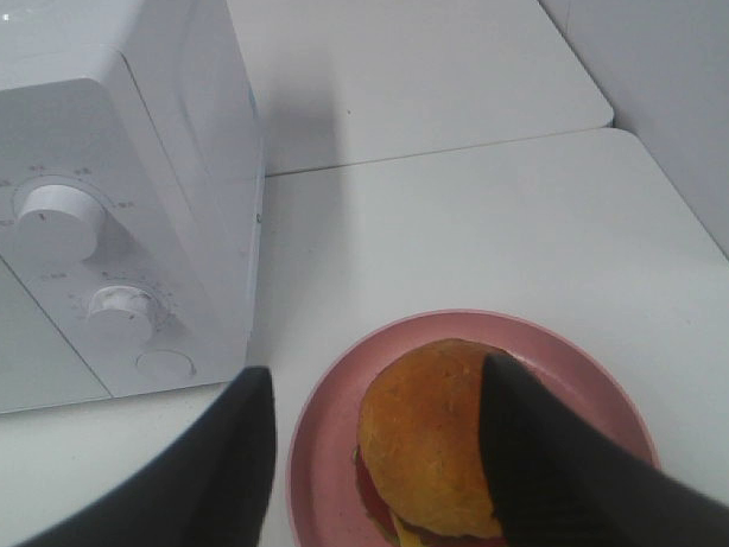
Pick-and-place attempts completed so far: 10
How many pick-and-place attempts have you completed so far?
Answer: I have completed 10 pick-and-place attempts so far.
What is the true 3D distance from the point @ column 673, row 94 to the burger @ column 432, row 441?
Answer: approx 39.9 cm
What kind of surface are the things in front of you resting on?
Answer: They are resting on a plain, light-coloured flat surface.
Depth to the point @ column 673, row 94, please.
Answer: Maybe 50.2 cm.
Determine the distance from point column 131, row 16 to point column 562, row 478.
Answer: They're about 27.4 cm apart.
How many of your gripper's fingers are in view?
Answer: Two of my gripper's fingers are in view.
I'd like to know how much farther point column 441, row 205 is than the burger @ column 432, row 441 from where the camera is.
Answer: Depth difference is 26.1 cm.
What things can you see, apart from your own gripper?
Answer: I can see a burger that looks like a toy, a pink plate under it, and a white box-shaped unit with round knobs.
